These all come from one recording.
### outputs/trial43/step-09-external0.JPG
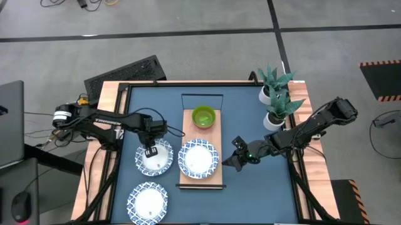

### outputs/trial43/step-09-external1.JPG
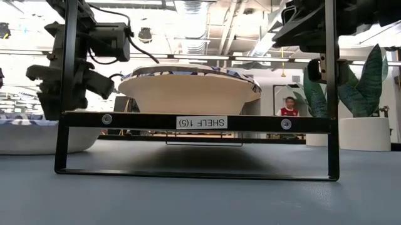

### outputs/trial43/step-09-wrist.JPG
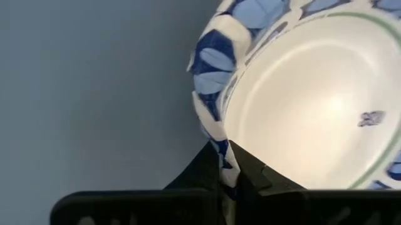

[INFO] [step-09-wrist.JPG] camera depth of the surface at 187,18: 104 mm
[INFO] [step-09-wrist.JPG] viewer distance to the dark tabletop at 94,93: 113 mm
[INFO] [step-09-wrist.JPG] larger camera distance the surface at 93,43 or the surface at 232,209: the surface at 93,43
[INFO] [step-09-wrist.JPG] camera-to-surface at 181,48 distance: 109 mm
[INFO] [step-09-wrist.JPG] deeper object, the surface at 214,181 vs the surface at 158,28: the surface at 158,28
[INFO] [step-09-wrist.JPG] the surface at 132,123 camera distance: 121 mm
